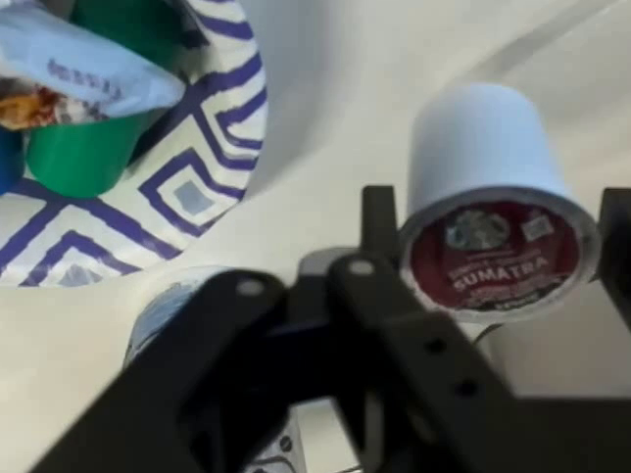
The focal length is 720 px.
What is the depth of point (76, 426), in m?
0.09
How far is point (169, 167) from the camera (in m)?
0.22
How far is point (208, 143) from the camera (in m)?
0.21
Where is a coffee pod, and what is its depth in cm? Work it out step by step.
Location: (498, 233)
Edge pixels: (425, 107), (533, 316)
Size in the image = √((533 - 425)² + (316 - 107)²) = 235 px
Physical size ≈ 5.9 cm
Depth = focal length · physical size / size in the image = 720 · 5.9 / 235 = 18.1 cm
